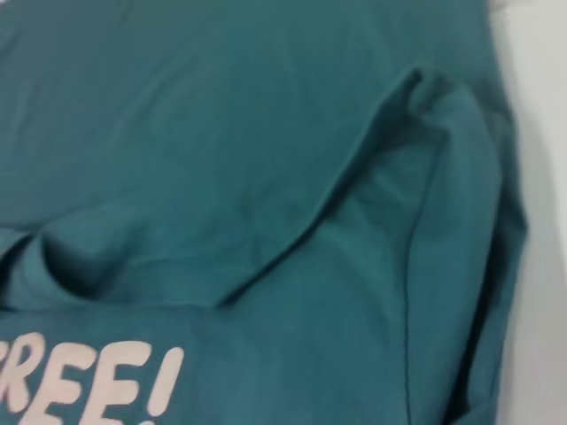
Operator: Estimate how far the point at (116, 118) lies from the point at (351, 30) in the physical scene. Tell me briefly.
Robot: Roughly 18.6 cm in a straight line.
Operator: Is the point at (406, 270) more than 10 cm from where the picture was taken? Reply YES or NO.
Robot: YES.
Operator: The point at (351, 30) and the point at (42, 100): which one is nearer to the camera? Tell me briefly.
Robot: Pretty sure it's the point at (351, 30).
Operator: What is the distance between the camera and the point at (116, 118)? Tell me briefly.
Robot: Around 40.5 cm.
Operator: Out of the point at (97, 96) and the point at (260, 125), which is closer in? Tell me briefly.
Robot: The point at (260, 125) is closer.
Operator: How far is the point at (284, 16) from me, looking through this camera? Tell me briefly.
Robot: 37.4 cm.
